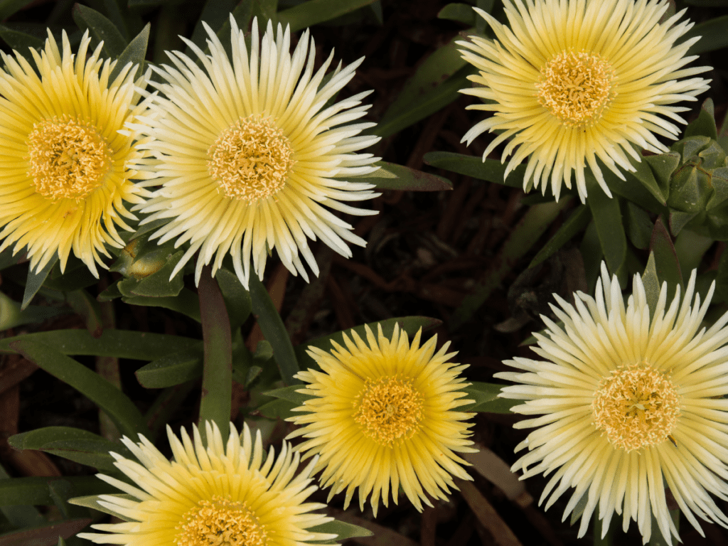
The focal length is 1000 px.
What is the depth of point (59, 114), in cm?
32.8
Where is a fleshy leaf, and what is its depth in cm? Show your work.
Location: (86, 385)
Endpoints: (19, 340), (148, 431)
Size in the image = √((148 − 19)² + (431 − 340)²) = 158 px
Actual size ≈ 5.5 cm
Depth = focal length × actual size ÷ size in the image = 1000 × 5.5 ÷ 158 = 34.8 cm
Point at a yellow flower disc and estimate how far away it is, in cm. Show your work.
Location: (636, 407)
Endpoints: (594, 419), (677, 395)
Size in the image = √((677 − 594)² + (419 − 395)²) = 86 px
Actual size ≈ 2.8 cm
Depth = focal length × actual size ÷ size in the image = 1000 × 2.8 ÷ 86 = 32.6 cm
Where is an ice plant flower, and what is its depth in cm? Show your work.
Location: (255, 152)
Endpoints: (253, 21), (262, 274)
Size in the image = √((262 − 253)² + (274 − 21)²) = 253 px
Actual size ≈ 8.1 cm
Depth = focal length × actual size ÷ size in the image = 1000 × 8.1 ÷ 253 = 32.0 cm
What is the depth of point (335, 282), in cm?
41.5
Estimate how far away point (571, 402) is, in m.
0.316
